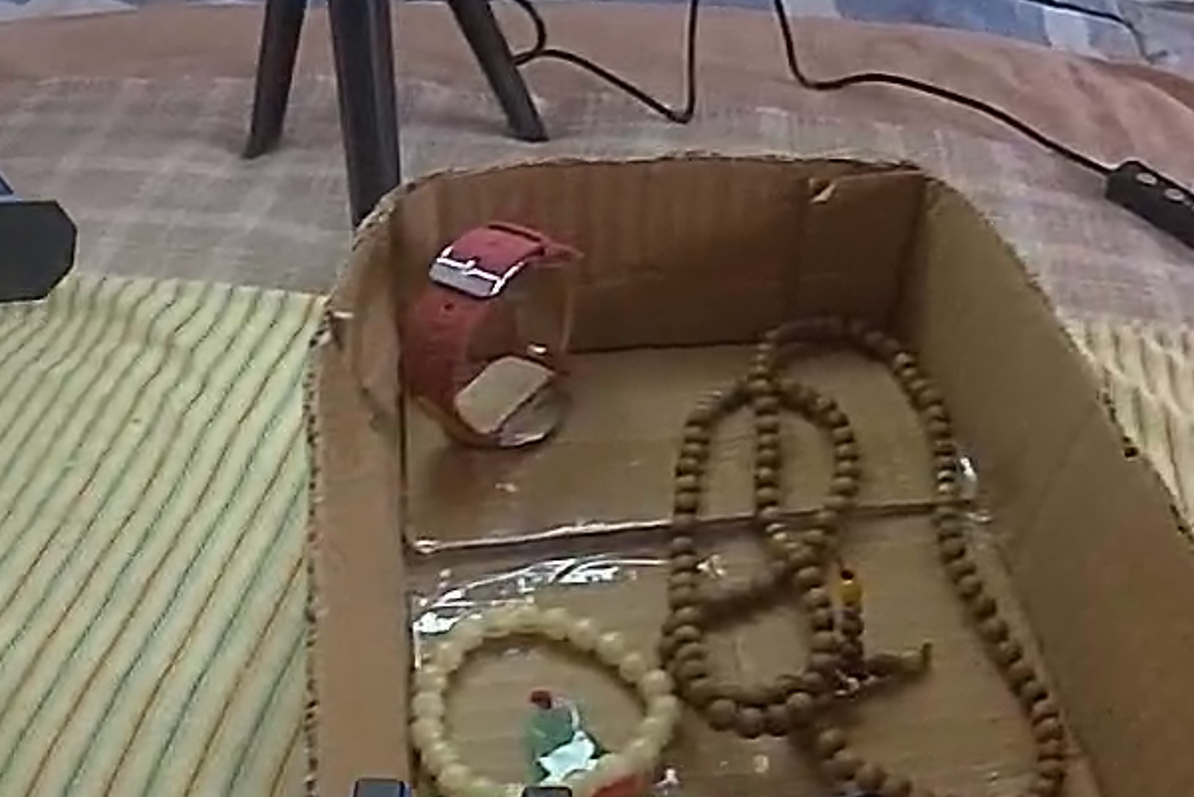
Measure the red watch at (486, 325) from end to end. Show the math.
Actual size ≈ 5.8 cm
Edge pixels: (474, 446), (498, 222)
Size in pixels = √((498 - 474)² + (446 - 222)²) = 225 px
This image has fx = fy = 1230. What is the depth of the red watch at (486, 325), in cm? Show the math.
Depth = focal length × actual size / size in pixels = 1230 × 5.8 / 225 = 31.7 cm
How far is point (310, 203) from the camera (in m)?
0.457
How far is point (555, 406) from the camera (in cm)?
34.5
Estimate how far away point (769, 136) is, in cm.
46.9
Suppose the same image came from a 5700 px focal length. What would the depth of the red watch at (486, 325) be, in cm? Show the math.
Depth = focal length × actual size / size in pixels = 5700 × 5.8 / 225 = 146.9 cm
